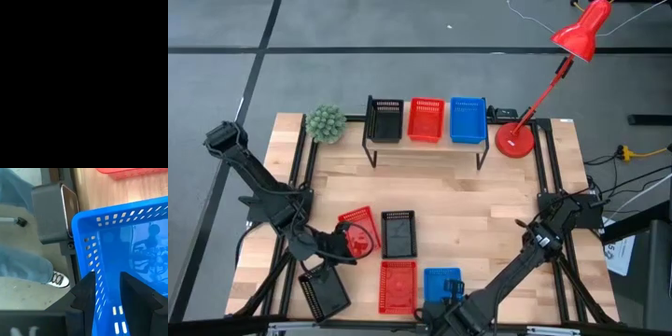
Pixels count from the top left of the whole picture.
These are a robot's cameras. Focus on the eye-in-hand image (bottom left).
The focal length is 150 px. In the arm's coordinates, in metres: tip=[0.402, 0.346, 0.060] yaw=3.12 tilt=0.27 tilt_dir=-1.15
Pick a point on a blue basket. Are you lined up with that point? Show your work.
Blue basket: at (165, 247)
Where the gripper would land: (111, 262)
Gap right in the picture ~ 0.058 m
Gap up in the picture ~ 0.018 m
Picture right, in the arm's axes = (cos(yaw), sin(yaw)) = (cos(3.12), sin(3.12)) = (-1.000, 0.022)
Picture up, in the arm's axes = (-sin(yaw), cos(yaw)) = (-0.022, -1.000)
Move = gap right * picture right + gap up * picture up = 0.058 * (-1.000, 0.022) + 0.018 * (-0.022, -1.000) = (-0.058, -0.017) m
Target = tip + move = (0.402, 0.346) + (-0.058, -0.017) = (0.344, 0.329) m
Distance to move = sqrt((-0.058)**2 + (-0.017)**2) = 0.060 m
Lined up (within 0.02 m)? 0.060 >= 0.02, so no
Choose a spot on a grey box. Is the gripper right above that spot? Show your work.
Grey box: at (54, 212)
Where the gripper would land: (111, 262)
Gap right in the picture ~ -0.042 m
Gap up in the picture ~ 0.048 m
Picture right, in the arm's axes = (cos(yaw), sin(yaw)) = (cos(3.12), sin(3.12)) = (-1.000, 0.022)
Picture up, in the arm's axes = (-sin(yaw), cos(yaw)) = (-0.022, -1.000)
Move = gap right * picture right + gap up * picture up = -0.042 * (-1.000, 0.022) + 0.048 * (-0.022, -1.000) = (0.041, -0.049) m
Target = tip + move = (0.402, 0.346) + (0.041, -0.049) = (0.443, 0.297) m
Distance to move = sqrt(0.041**2 + (-0.049)**2) = 0.064 m
Lined up (within 0.02 m)? 0.064 >= 0.02, so no
